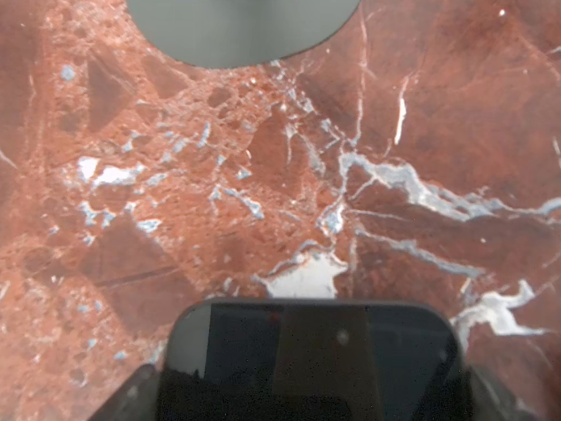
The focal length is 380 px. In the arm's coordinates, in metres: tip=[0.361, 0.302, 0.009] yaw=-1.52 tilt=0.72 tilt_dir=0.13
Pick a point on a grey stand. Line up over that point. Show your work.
Grey stand: at (243, 4)
Going straight down, the gripper lands at: (302, 384)
Offset right in the picture ≈ -0.019 m
Offset up in the picture ≈ 0.103 m
Picture right, in the arm's axes = (cos(yaw), sin(yaw)) = (cos(-1.52), sin(-1.52)) = (0.051, -0.999)
Picture up, in the arm's axes = (-sin(yaw), cos(yaw)) = (0.999, 0.051)
Move = offset right * picture right + offset up * picture up = -0.019 * (0.051, -0.999) + 0.103 * (0.999, 0.051) = (0.102, 0.024) m
Goal = tip + move = (0.361, 0.302) + (0.102, 0.024) = (0.463, 0.326) m
Distance to move = sqrt(0.102^2 + 0.024^2) = 0.105 m
Already lined up (within 0.02 m)? 0.105 >= 0.02, so no
